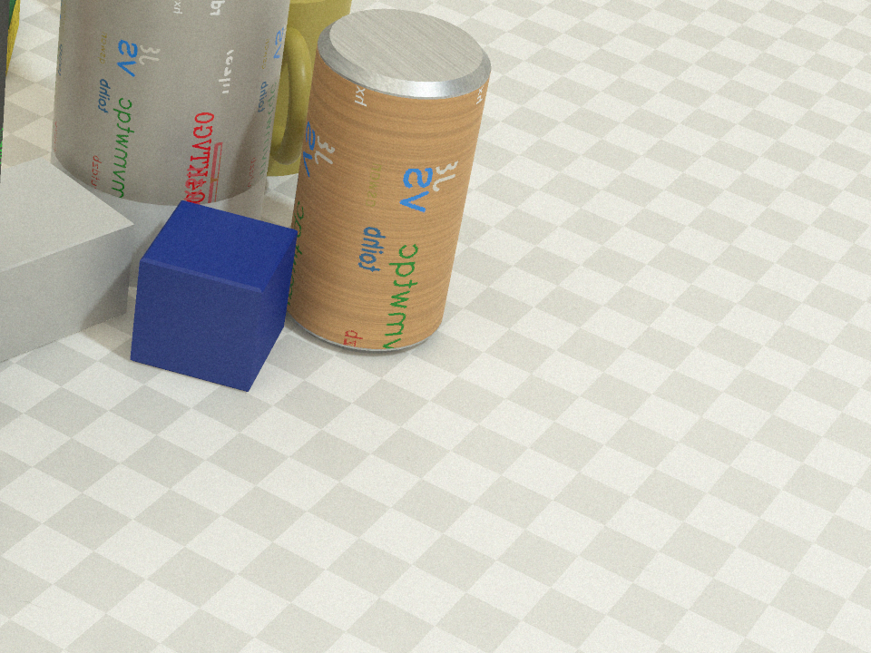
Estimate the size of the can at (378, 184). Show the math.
True span ≈ 13.3 cm
Endpoints: (347, 349), (412, 12)
Span in the image = √((412 − 347)² + (349 − 12)²) = 343 px
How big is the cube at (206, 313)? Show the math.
True span ≈ 6.5 cm
Endpoints: (190, 376), (232, 213)
Span in the image = √((232 − 190)² + (376 − 213)²) = 168 px
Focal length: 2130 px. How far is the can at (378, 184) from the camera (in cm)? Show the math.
Depth = focal length × true span ÷ span in the image = 2130 × 13.3 ÷ 343 = 82.6 cm
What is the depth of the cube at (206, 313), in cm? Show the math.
Depth = focal length × true span ÷ span in the image = 2130 × 6.5 ÷ 168 = 82.4 cm
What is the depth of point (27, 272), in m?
0.784
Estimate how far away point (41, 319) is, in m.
0.802
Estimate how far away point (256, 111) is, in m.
0.831
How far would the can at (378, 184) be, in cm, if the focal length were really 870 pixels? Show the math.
Depth = focal length × true span ÷ span in the image = 870 × 13.3 ÷ 343 = 33.7 cm
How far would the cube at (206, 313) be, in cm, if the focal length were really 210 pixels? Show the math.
Depth = focal length × true span ÷ span in the image = 210 × 6.5 ÷ 168 = 8.1 cm
